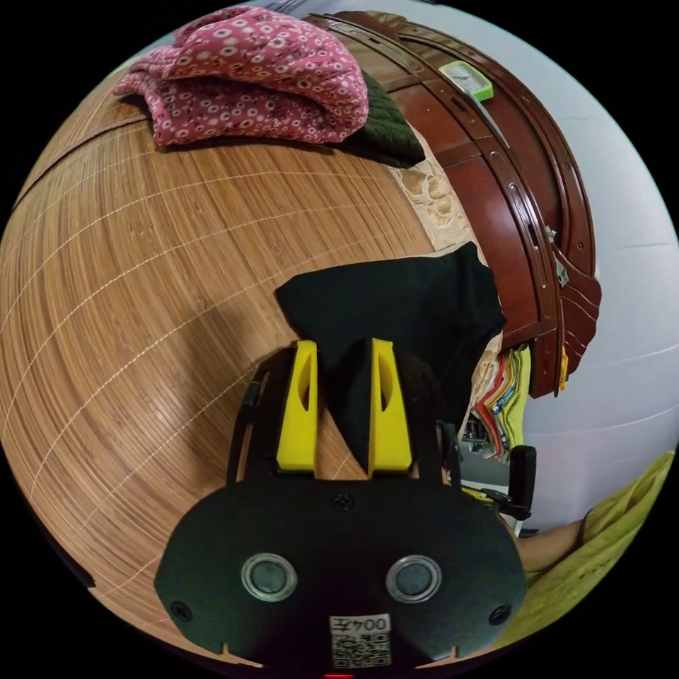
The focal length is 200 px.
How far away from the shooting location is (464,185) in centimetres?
49.8

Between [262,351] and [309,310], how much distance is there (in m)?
0.067

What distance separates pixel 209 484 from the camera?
0.397 feet

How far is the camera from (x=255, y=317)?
177 millimetres

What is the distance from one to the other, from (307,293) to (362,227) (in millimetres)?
194

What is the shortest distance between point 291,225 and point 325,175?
161 millimetres

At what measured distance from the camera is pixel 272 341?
0.186 metres

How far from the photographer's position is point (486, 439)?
0.749 metres

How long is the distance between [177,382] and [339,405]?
159 mm

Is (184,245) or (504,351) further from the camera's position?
(504,351)

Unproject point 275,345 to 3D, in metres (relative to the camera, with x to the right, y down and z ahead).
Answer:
(-0.065, 0.000, 0.187)

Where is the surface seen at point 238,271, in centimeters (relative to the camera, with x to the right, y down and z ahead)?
(-10.1, -7.2, 16.9)

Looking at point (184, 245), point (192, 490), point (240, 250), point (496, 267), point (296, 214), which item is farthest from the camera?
point (496, 267)

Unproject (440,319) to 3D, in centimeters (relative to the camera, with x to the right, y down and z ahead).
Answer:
(20.7, -5.5, 39.0)

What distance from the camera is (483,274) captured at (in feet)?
1.615

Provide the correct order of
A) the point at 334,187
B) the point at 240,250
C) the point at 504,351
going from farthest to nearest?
1. the point at 504,351
2. the point at 334,187
3. the point at 240,250

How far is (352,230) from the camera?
29.3 cm

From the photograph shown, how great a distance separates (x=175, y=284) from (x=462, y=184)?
0.867 meters

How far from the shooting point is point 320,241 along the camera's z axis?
24.4cm

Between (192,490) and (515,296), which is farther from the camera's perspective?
(515,296)

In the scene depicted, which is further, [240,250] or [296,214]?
[296,214]

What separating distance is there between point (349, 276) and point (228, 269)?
0.498 ft

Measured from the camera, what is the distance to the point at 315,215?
244 mm
